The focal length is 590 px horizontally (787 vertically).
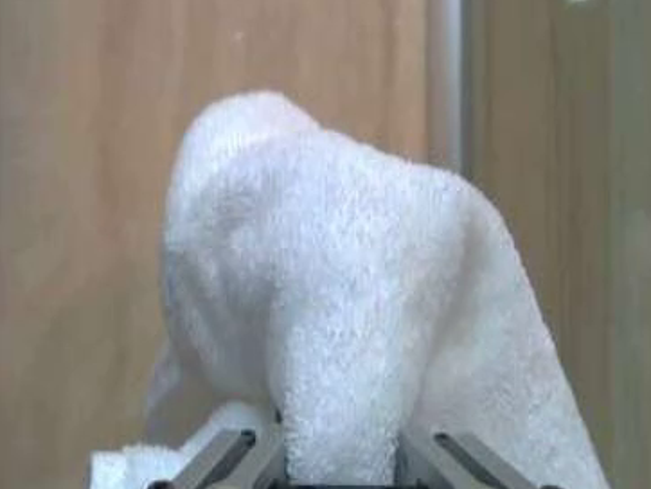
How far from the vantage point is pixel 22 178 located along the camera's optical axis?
0.331 meters

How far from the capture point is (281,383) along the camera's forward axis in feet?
0.640

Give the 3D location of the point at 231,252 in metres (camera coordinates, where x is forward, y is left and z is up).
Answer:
(0.220, 0.036, -0.002)

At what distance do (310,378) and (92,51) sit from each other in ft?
0.847

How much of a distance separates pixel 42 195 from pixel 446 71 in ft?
1.526

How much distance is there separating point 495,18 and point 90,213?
0.478 meters

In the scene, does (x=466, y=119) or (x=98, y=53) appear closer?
(x=98, y=53)

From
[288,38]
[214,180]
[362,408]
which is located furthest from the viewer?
[288,38]

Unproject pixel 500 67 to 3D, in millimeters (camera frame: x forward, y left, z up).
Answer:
(642, -190, 145)

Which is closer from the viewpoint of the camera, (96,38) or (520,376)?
(520,376)

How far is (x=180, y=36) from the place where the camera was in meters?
0.414

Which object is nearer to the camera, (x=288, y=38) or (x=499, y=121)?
(x=288, y=38)

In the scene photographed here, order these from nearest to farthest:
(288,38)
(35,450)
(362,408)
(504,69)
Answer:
(362,408) < (35,450) < (288,38) < (504,69)

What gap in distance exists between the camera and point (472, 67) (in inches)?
26.15

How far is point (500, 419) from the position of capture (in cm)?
22.5

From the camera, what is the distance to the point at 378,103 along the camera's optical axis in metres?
0.599

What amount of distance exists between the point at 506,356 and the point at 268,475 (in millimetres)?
107

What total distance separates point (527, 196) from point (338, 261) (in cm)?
46.6

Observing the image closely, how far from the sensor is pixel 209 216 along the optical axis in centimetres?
22.5

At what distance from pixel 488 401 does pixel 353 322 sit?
0.067 metres

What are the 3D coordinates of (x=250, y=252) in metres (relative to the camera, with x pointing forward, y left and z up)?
(0.215, 0.028, -0.002)

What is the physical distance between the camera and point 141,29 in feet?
1.279

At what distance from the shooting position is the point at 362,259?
0.649 feet
